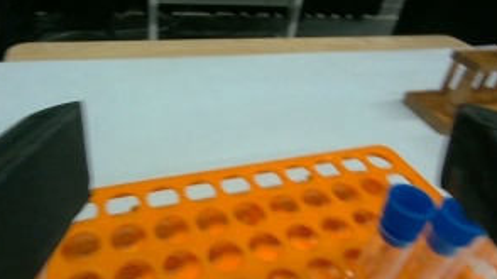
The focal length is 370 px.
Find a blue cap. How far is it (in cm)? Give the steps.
Pixel: (399, 234)
Edge pixels: (386, 203), (422, 229)
Size in the image = √((422 − 386)² + (229 − 203)²) = 44 px
Physical size ≈ 1.5 cm
Depth = focal length × physical size / size in the image = 370 × 1.5 / 44 = 12.6 cm
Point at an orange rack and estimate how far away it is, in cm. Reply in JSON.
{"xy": [244, 235], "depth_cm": 19.6}
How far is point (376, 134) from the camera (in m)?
0.382
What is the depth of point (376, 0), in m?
2.686
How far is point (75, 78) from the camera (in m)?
0.400
